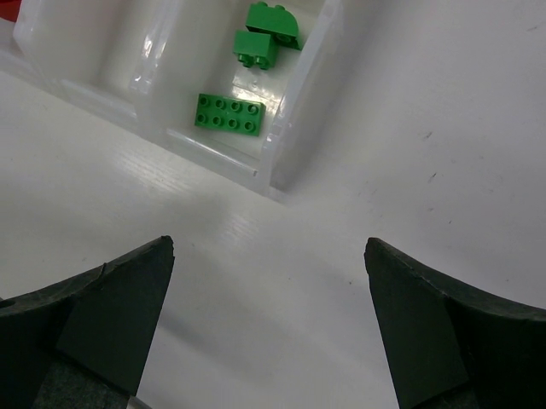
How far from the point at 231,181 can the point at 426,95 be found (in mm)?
196

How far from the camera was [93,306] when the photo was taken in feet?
0.286

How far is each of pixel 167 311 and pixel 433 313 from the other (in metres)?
0.335

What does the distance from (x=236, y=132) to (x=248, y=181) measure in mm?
57

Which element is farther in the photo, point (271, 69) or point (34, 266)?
point (34, 266)

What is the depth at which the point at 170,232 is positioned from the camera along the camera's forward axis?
355mm

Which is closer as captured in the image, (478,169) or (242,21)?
(478,169)

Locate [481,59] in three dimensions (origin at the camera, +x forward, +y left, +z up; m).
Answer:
(0.281, -0.171, 0.122)

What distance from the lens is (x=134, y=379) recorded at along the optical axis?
11.2 centimetres

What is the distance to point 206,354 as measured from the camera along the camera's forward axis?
0.357 m

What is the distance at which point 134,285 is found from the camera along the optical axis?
11.1 centimetres

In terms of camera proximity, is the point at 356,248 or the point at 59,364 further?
the point at 356,248

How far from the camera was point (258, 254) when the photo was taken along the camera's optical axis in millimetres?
336

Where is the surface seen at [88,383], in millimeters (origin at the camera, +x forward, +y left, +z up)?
(85, 49, -47)

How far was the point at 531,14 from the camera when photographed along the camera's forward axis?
271mm

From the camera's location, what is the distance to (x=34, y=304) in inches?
2.96

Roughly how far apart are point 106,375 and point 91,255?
328 millimetres
